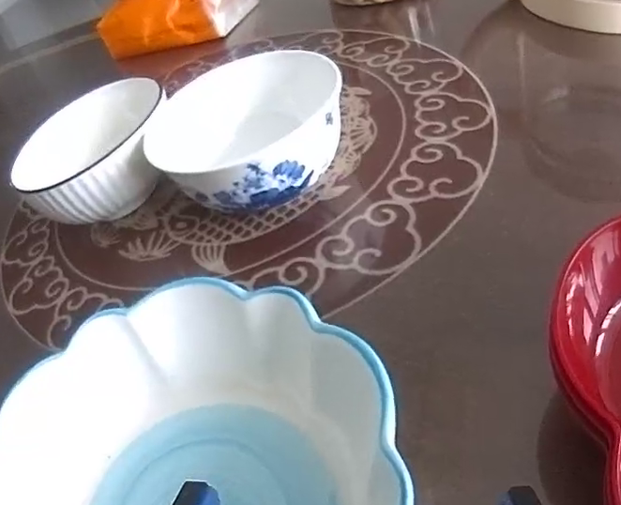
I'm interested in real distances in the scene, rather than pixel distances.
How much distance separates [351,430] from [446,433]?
0.147ft

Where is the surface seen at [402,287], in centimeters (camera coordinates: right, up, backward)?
(4.2, -1.6, -26.2)

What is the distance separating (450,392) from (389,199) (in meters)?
0.12

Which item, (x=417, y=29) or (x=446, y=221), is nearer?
(x=446, y=221)

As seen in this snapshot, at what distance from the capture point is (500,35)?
39.8cm

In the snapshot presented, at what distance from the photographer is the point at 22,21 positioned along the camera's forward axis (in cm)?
340.4

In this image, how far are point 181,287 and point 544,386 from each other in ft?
0.49

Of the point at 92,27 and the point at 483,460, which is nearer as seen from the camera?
the point at 483,460

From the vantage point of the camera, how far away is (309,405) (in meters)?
0.21

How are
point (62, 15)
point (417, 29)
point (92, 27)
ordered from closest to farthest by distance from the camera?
1. point (417, 29)
2. point (92, 27)
3. point (62, 15)

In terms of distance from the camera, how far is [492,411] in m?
0.21

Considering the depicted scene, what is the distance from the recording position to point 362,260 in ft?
0.92

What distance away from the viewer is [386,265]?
10.81 inches

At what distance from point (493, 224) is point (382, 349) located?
86 mm

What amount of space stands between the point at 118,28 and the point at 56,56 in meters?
0.20

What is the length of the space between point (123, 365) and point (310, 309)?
9.0cm

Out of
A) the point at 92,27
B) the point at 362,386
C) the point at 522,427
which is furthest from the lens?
the point at 92,27

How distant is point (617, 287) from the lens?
18.9 centimetres

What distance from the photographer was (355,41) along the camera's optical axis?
44.3 cm

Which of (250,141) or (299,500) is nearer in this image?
(299,500)

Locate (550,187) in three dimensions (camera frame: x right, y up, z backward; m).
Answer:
(0.122, 0.037, -0.280)

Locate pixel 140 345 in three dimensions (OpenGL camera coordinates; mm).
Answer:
(-71, -37, -233)

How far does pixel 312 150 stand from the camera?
0.942ft
